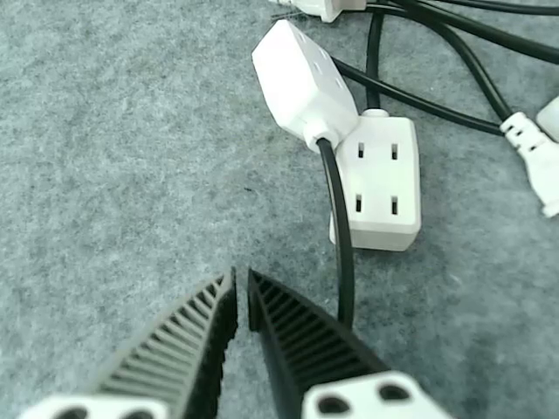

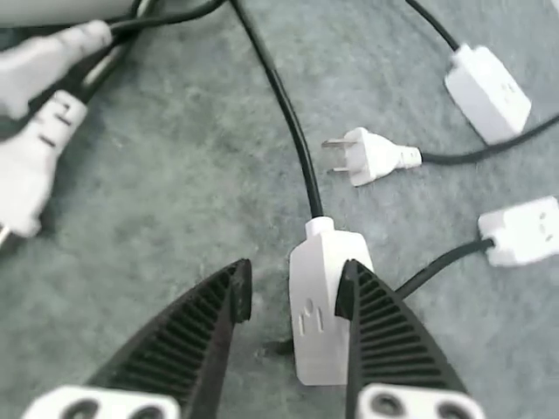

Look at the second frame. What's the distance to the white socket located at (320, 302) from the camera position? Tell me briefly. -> Estimated at 13.2 centimetres.
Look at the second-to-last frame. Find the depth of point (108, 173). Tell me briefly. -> The depth is 17.4 centimetres.
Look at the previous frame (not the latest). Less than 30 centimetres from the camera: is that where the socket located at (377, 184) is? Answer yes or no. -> Yes
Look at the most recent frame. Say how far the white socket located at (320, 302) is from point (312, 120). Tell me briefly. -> approx 8.1 centimetres
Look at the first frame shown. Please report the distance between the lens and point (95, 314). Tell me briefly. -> Maybe 15.6 centimetres.
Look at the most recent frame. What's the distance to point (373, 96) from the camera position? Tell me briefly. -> Roughly 19.5 centimetres from the viewpoint.
